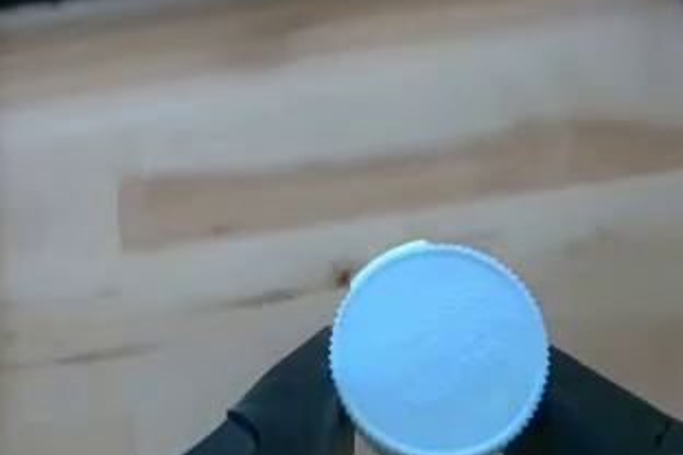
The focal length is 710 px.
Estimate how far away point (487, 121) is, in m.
0.222
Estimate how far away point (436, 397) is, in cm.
8.3
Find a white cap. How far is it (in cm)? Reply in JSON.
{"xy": [438, 355], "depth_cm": 8.5}
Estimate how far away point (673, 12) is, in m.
0.233
